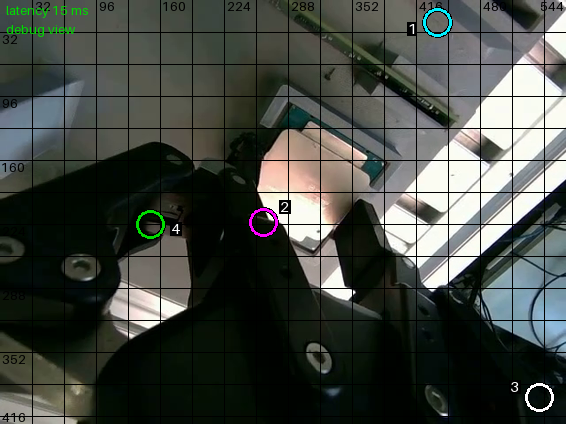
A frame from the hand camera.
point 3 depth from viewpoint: 8.4 cm.
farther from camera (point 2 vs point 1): Point 1.
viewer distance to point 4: 10.3 cm.
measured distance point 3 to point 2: 8.0 cm.
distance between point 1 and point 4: 12.1 cm.
